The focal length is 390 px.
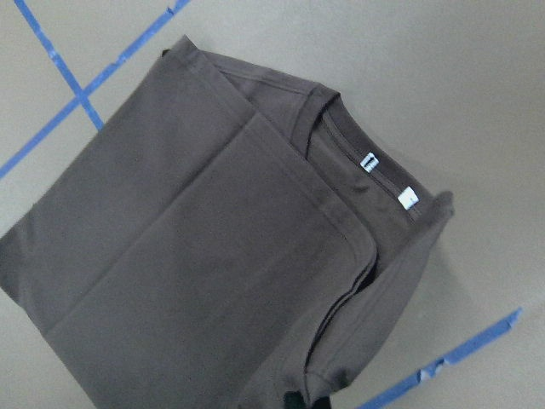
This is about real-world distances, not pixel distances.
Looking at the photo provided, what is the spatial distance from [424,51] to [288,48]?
11.7 cm

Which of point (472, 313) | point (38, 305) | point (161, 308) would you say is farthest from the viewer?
point (38, 305)

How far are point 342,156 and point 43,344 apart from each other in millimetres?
358

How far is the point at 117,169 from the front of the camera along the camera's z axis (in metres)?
0.39

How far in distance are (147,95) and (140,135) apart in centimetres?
3.9

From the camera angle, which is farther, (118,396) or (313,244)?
(118,396)

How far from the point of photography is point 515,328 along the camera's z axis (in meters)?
0.30

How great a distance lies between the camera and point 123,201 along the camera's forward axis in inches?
15.33

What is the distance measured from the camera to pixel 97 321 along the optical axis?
0.39 metres

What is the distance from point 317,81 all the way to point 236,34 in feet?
0.30

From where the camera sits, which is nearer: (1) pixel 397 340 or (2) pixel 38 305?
(1) pixel 397 340

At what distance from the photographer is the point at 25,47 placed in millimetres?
428

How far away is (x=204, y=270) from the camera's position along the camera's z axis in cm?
36.5

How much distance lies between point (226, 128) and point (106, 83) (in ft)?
0.47

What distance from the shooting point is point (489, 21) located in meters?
0.32

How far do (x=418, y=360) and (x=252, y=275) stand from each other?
0.505 feet

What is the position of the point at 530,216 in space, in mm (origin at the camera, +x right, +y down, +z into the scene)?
(200, 11, 305)

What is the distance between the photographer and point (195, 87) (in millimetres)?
375

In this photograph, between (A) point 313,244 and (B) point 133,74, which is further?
(B) point 133,74

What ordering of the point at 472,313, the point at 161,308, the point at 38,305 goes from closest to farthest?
1. the point at 472,313
2. the point at 161,308
3. the point at 38,305

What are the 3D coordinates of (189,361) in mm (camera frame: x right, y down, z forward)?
(-78, 147, 366)

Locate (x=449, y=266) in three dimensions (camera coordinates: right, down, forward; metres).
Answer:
(0.141, 0.051, 0.317)

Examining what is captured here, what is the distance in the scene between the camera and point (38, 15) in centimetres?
42.5
